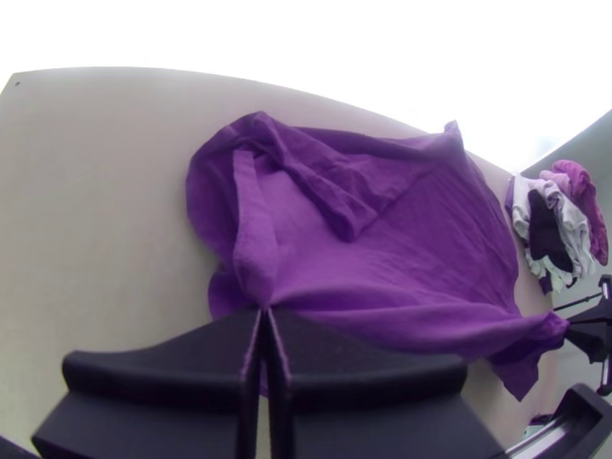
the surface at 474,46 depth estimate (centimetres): 54
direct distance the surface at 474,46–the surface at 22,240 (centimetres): 91
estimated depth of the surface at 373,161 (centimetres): 37
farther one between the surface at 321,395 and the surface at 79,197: surface at 79,197
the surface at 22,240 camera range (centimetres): 17
